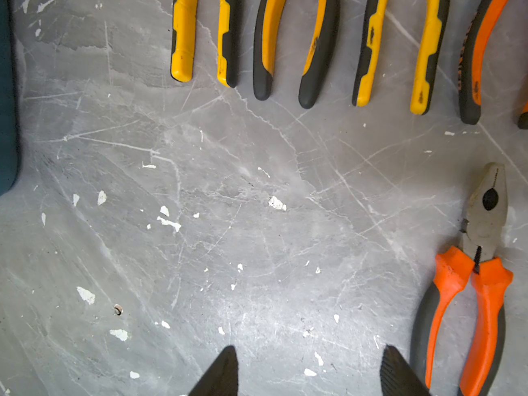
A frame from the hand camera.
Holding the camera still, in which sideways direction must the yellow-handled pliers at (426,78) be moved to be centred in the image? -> left
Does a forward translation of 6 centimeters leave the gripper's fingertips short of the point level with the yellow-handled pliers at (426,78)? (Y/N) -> Y
